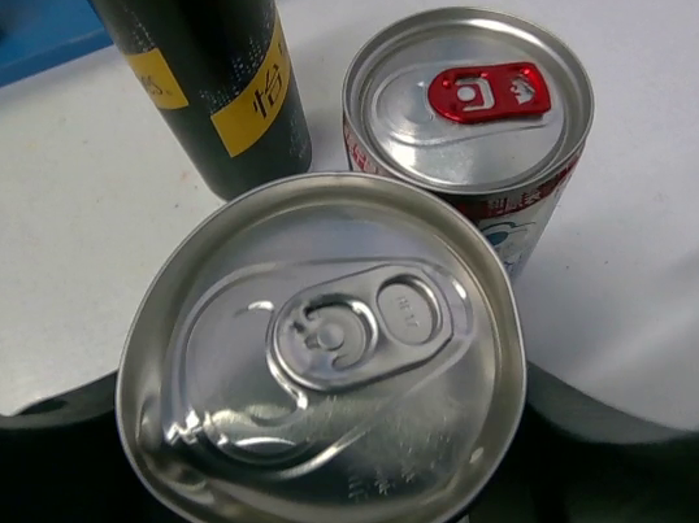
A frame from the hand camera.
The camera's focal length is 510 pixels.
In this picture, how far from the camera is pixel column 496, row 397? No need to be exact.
3 inches
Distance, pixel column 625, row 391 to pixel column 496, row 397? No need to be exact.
7 inches
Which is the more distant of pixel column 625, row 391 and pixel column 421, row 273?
pixel column 625, row 391
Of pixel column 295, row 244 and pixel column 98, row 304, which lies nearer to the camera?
pixel column 295, row 244
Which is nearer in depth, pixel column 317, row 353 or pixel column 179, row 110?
pixel column 317, row 353
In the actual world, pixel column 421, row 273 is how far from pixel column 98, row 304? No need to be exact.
8 inches
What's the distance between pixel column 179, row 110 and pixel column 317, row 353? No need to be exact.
6 inches
